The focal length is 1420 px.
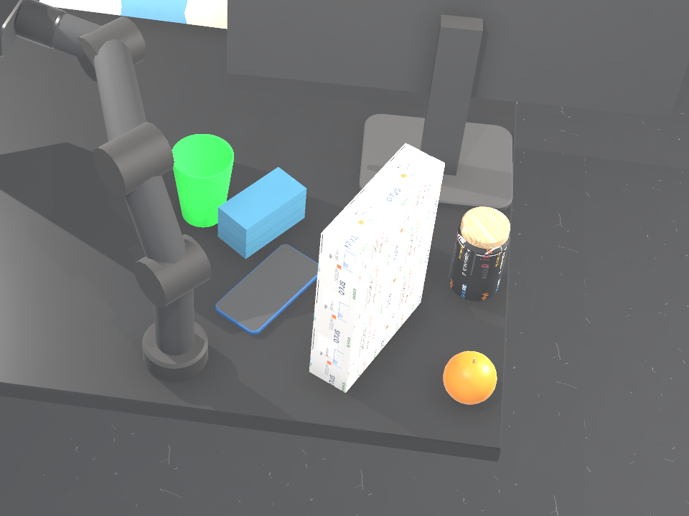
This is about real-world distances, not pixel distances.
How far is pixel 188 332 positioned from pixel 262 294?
0.160m

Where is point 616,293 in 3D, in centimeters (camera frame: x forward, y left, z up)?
(280.7, -53.6, -7.0)

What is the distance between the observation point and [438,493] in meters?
2.480

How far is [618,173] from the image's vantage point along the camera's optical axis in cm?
302.6

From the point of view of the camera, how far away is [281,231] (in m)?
1.961

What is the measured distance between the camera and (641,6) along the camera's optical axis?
6.004 ft

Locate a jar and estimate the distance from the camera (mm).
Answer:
[479, 254], 1832 mm

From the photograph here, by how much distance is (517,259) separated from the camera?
2.848 m

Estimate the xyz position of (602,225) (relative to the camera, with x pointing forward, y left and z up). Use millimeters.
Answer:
(2925, -530, 67)

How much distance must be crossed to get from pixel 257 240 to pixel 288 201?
6.7cm

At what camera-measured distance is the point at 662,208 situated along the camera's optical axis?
2.968m

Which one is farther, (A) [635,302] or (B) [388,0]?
(A) [635,302]

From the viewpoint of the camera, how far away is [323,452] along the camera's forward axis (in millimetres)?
2518

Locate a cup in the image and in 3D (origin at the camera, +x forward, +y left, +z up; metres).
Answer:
(202,190), at (1.894, 0.189, 0.089)

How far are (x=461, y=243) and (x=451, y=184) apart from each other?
0.212 metres

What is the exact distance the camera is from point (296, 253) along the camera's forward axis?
6.342ft

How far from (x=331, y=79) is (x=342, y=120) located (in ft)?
0.540

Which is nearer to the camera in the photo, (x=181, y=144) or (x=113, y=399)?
(x=113, y=399)

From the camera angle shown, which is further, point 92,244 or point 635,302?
point 635,302
